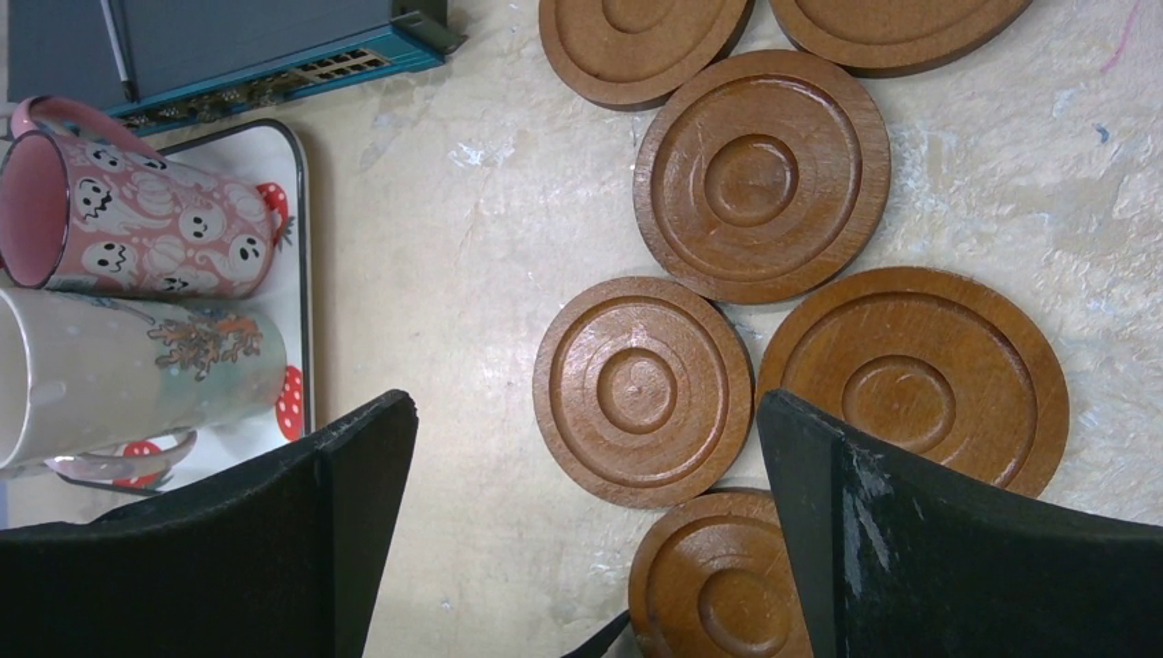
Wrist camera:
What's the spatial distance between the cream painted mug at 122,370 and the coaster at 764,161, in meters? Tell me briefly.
It comes to 0.340 m.
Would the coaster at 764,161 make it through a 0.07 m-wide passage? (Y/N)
N
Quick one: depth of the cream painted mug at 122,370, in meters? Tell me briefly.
0.310 m or so.
